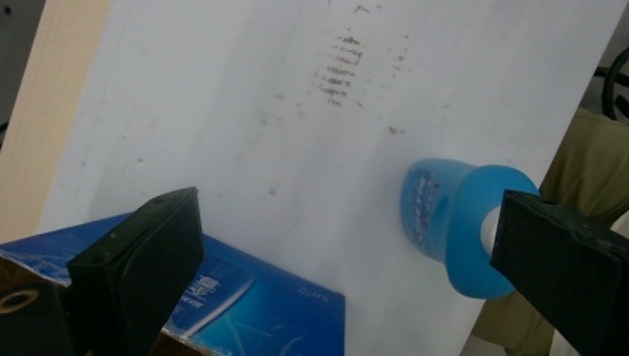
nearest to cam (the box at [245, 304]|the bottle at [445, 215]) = the bottle
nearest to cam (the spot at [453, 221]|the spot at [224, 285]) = the spot at [453, 221]
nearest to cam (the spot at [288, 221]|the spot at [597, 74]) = the spot at [288, 221]
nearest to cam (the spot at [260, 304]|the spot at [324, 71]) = the spot at [260, 304]
